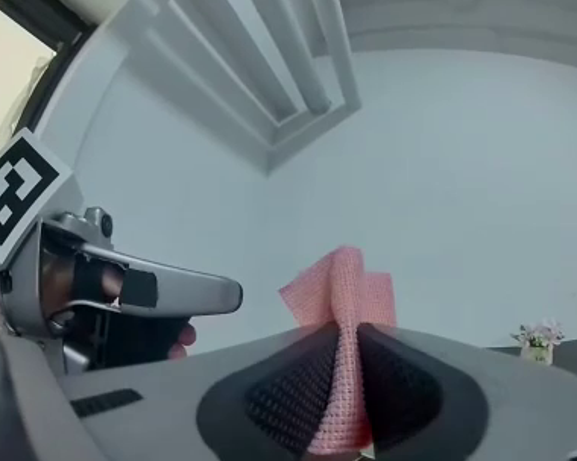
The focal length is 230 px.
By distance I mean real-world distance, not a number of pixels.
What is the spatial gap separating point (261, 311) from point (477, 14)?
3026mm

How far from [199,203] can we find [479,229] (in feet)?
4.310

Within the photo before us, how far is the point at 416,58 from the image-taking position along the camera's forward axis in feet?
3.831

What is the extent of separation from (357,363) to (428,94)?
1.560 m

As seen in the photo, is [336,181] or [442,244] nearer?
[442,244]

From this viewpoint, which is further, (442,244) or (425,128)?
(425,128)

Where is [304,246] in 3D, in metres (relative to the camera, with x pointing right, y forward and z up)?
(0.085, 1.265, -0.088)

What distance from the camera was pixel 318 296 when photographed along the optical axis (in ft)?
0.427

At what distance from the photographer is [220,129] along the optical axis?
1.093 metres

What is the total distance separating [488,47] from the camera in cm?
107.2

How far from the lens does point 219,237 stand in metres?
1.108

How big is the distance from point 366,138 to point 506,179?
0.824 m

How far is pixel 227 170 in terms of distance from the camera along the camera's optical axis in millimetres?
1148

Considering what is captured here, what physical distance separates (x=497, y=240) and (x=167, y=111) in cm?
156.8

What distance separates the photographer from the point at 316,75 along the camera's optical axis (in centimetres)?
108.9

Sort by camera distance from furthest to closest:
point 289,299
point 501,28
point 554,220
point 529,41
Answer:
point 501,28 → point 529,41 → point 554,220 → point 289,299

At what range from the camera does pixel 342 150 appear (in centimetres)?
127.2

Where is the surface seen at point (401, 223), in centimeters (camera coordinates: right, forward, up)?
(56.1, 106.0, 2.7)

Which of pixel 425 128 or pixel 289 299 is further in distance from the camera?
pixel 425 128

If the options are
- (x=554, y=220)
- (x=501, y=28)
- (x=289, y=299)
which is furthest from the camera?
(x=501, y=28)

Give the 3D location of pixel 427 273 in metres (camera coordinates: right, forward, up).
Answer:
(0.649, 0.965, -0.222)

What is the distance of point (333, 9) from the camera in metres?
0.658

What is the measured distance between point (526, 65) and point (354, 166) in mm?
1500
